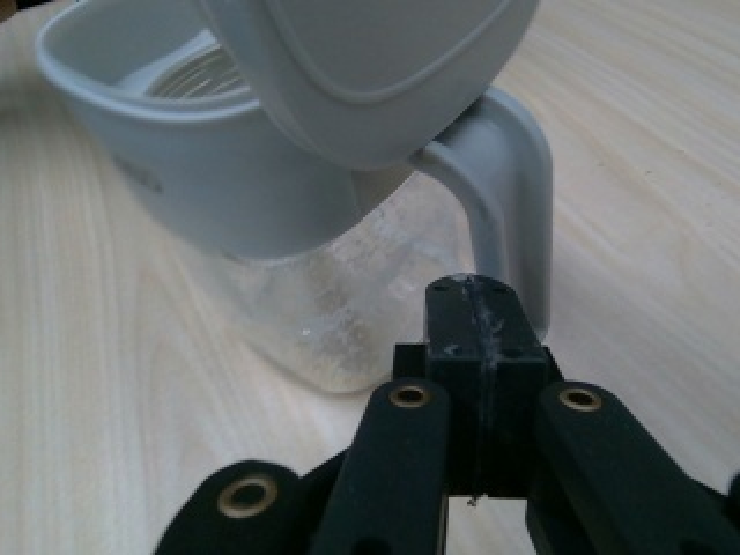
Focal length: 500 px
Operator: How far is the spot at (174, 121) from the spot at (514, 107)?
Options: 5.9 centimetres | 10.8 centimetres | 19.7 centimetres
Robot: 5.9 centimetres
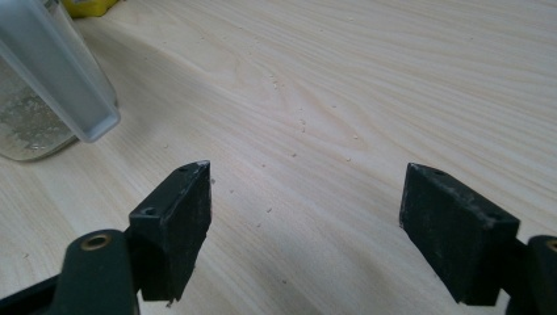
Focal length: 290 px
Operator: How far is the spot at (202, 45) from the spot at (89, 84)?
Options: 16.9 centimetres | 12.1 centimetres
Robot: 12.1 centimetres
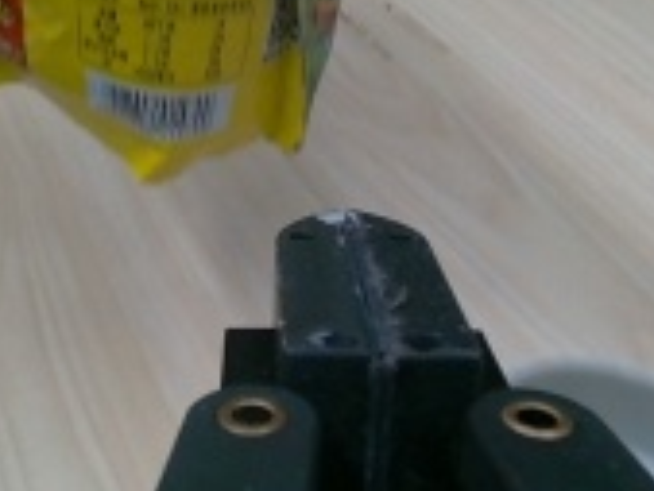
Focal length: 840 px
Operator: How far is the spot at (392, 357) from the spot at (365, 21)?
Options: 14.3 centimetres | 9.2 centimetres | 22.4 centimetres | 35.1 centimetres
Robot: 35.1 centimetres
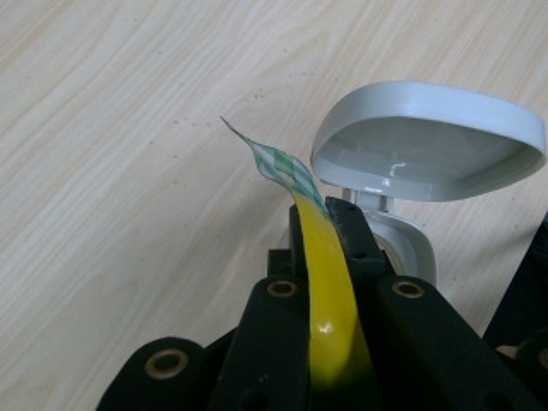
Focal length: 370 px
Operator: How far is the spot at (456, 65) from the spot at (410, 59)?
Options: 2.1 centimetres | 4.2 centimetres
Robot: 4.2 centimetres
